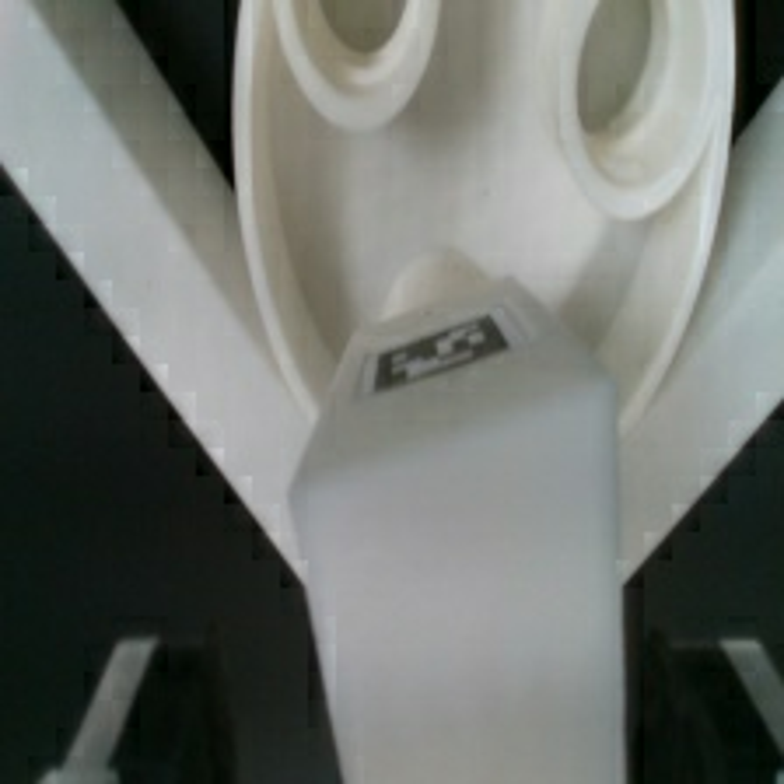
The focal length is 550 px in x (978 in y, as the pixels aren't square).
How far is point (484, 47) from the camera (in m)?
0.132
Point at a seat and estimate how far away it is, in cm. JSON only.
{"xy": [439, 159], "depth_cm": 13.8}
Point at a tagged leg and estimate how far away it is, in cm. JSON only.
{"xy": [456, 491], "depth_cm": 6.2}
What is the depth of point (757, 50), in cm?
13.7
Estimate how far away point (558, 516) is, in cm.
6.2
